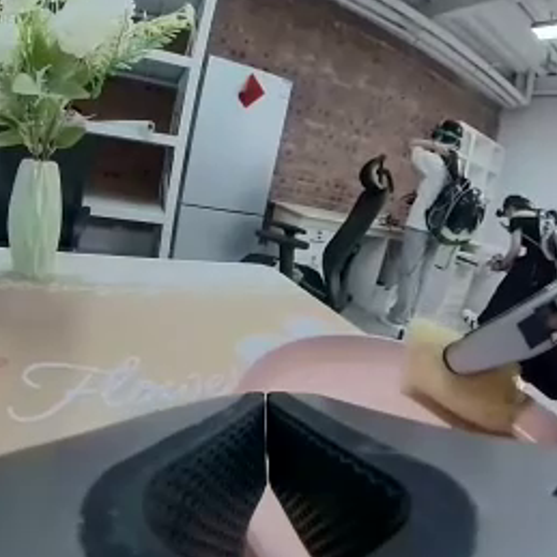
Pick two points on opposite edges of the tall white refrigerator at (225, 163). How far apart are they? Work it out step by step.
Physical size ≈ 50.3 cm
Endpoints: (188, 155), (272, 173)
Apparent size = √((272 − 188)² + (173 − 155)²) = 86 px
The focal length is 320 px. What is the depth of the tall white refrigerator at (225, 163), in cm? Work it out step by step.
Distance from the camera = focal length × physical size / apparent size = 320 × 50.3 / 86 = 187.2 cm
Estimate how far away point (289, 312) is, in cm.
38.3
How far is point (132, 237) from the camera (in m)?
2.137
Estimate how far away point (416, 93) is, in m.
2.949
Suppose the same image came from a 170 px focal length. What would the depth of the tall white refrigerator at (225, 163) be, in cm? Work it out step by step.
Distance from the camera = focal length × physical size / apparent size = 170 × 50.3 / 86 = 99.4 cm
